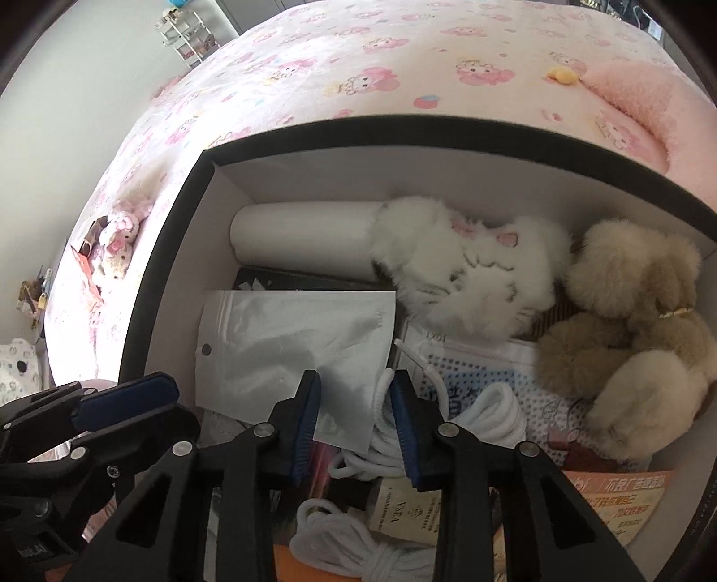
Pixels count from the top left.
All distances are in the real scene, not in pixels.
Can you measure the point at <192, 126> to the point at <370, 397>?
55.4 centimetres
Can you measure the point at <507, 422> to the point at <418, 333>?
5.8 centimetres
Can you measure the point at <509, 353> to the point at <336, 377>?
8.0 centimetres
